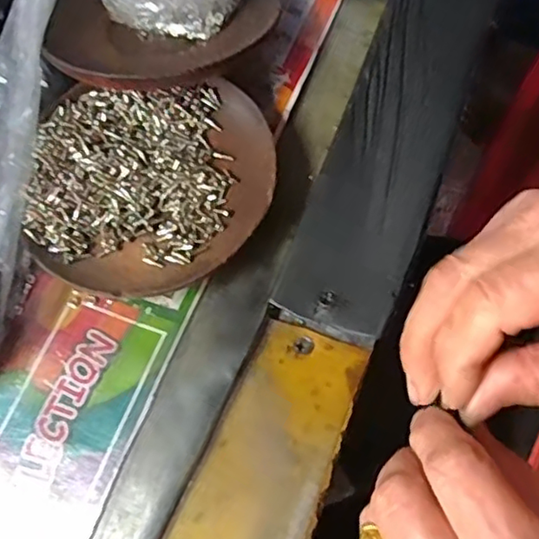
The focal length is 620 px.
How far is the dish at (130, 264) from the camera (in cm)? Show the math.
Edges: (51, 275), (251, 98)
Actual span ≈ 11.9 cm
Apparent span = √((251 − 51)² + (275 − 98)²) = 267 px
Depth = focal length × actual span / apparent span = 620 × 11.9 / 267 = 27.6 cm
